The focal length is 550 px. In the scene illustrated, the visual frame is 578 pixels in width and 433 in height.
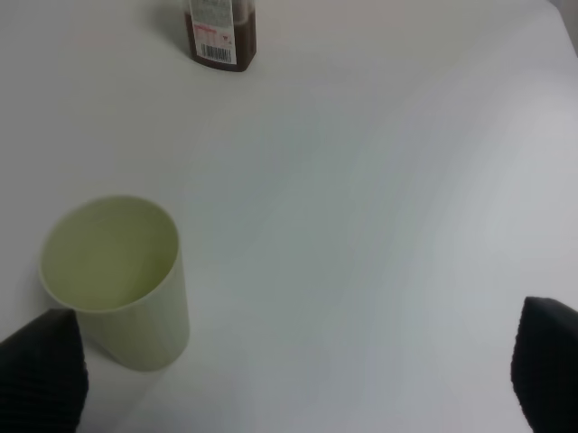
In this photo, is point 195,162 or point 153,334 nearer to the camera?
point 153,334

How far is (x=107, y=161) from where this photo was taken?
1.549ft

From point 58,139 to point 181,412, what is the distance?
0.269m

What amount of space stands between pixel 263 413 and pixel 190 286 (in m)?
0.107

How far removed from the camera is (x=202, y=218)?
1.451ft

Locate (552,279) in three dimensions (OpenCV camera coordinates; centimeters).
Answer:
(19.9, 4.7, 42.2)

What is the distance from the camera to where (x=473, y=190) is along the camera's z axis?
470mm

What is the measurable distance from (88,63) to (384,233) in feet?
1.098

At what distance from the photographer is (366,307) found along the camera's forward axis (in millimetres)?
402

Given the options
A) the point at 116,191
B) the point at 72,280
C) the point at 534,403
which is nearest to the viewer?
the point at 534,403

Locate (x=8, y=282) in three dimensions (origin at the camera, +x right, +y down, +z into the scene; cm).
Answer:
(-20.4, 4.7, 40.1)

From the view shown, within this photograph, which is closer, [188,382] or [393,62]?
[188,382]

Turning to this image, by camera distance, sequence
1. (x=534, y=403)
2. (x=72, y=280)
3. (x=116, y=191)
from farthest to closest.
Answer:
(x=116, y=191) > (x=72, y=280) > (x=534, y=403)

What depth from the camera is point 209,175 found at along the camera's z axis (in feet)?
1.536

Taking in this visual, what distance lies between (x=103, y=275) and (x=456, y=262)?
259mm

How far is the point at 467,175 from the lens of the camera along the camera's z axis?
0.480m

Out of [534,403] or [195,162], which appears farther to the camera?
[195,162]

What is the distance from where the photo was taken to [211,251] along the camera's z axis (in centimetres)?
42.5

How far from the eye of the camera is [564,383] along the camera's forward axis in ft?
0.327

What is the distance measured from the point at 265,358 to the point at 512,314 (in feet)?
0.600

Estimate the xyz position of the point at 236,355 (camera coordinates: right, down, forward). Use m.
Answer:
(-0.037, 0.095, 0.376)

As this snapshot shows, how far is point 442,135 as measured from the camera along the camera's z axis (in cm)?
50.7

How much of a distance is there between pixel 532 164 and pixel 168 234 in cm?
33.5
